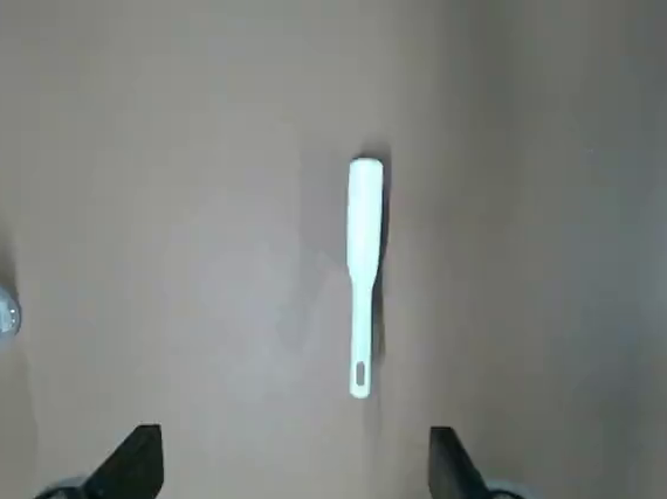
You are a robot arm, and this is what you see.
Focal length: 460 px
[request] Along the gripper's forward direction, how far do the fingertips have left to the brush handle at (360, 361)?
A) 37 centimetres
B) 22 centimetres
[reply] A
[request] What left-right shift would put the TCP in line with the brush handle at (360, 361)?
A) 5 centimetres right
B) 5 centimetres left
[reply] A
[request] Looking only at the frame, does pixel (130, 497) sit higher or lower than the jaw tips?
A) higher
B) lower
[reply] B
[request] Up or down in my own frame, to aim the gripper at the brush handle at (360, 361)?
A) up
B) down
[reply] B
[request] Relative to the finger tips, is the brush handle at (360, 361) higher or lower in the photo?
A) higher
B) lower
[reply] A
